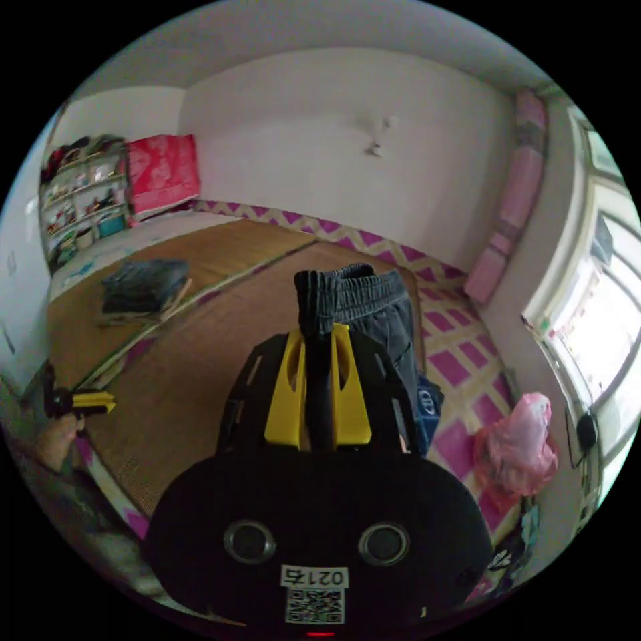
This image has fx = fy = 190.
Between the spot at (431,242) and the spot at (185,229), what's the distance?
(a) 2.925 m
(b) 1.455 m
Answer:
a
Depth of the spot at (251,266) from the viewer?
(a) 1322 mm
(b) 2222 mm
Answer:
a
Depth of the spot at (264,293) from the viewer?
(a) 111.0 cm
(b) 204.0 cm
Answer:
a
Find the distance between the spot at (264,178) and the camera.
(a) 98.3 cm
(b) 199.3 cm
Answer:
b
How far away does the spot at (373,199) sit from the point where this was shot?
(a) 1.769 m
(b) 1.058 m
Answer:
a
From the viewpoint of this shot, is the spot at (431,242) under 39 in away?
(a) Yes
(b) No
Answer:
b
